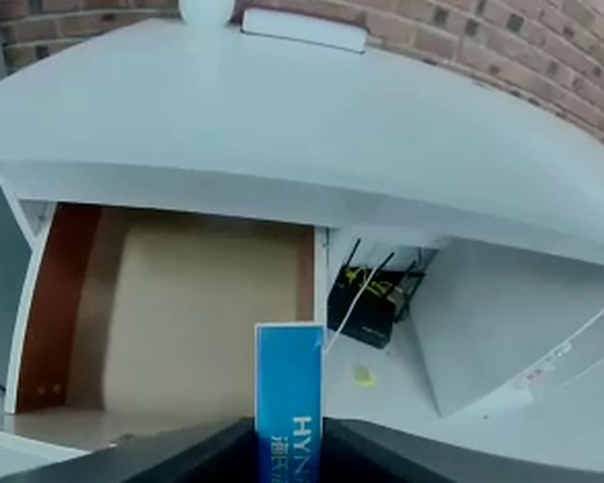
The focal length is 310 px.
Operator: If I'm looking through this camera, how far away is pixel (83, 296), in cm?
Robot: 34.8cm
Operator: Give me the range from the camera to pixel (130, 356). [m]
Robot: 0.336m
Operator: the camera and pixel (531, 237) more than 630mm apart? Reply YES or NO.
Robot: NO
